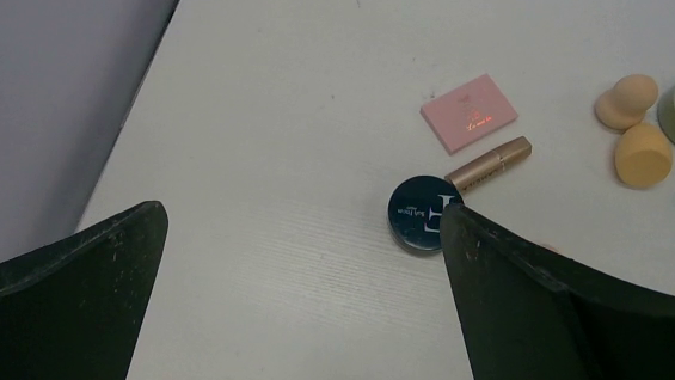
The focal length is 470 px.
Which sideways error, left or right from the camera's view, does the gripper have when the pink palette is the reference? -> Left.
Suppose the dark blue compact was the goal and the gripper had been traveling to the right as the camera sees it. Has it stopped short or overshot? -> Stopped short.
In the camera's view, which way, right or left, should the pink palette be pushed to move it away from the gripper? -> Right.
